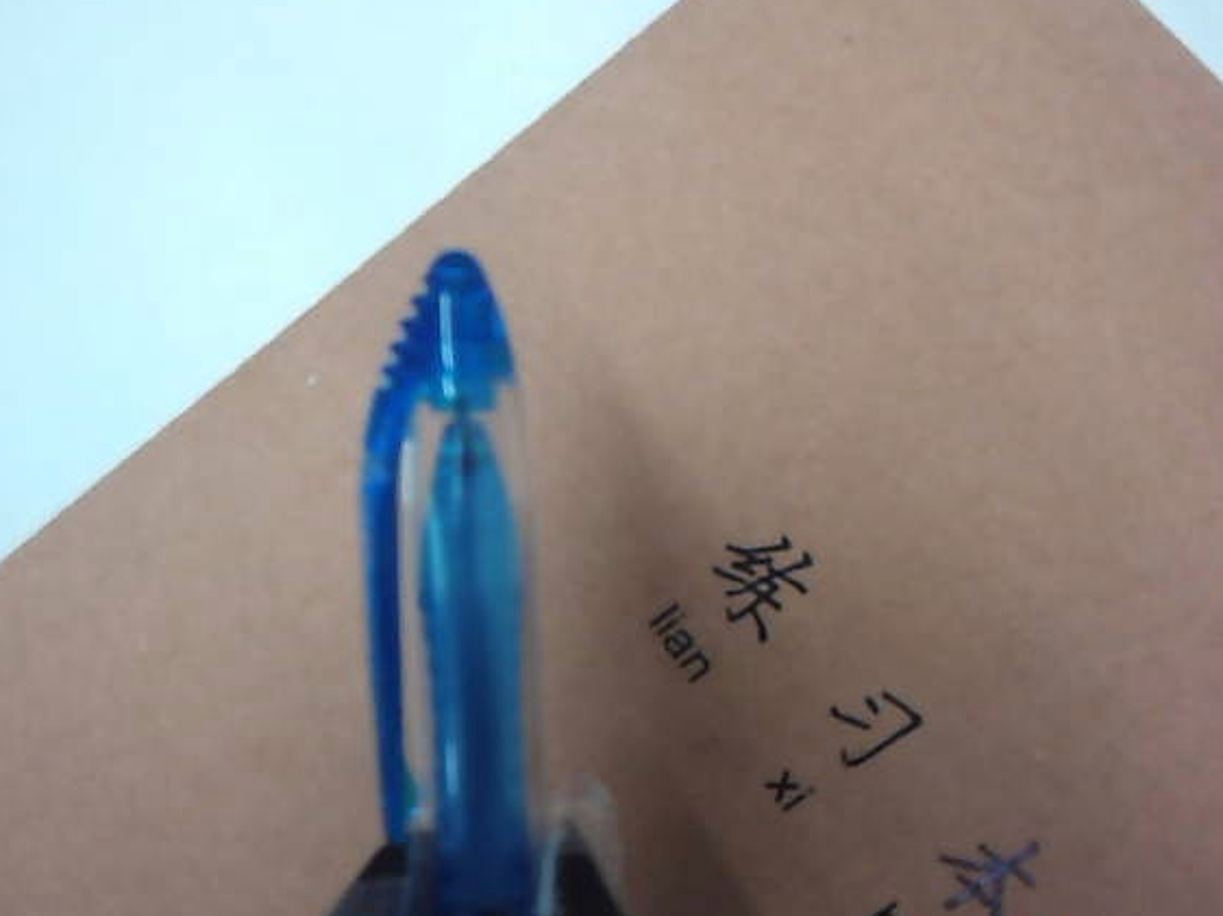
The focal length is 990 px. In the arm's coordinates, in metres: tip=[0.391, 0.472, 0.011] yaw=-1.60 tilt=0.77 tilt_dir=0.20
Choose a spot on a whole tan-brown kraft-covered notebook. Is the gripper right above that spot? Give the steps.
Whole tan-brown kraft-covered notebook: pixel (865, 264)
Spot straight below the gripper: (482, 833)
Offset right in the picture ≈ 0.041 m
Offset up in the picture ≈ 0.070 m
Picture right, in the arm's axes = (cos(yaw), sin(yaw)) = (cos(-1.60), sin(-1.60)) = (-0.029, -1.000)
Picture up, in the arm's axes = (-sin(yaw), cos(yaw)) = (1.000, -0.029)
Move = offset right * picture right + offset up * picture up = 0.041 * (-0.029, -1.000) + 0.070 * (1.000, -0.029) = (0.069, -0.043) m
New position = tip + move = (0.391, 0.472) + (0.069, -0.043) = (0.460, 0.429) m
Distance to move = sqrt(0.069^2 + (-0.043)^2) = 0.081 m
Lined up (within 0.02 m)? 0.081 >= 0.02, so no
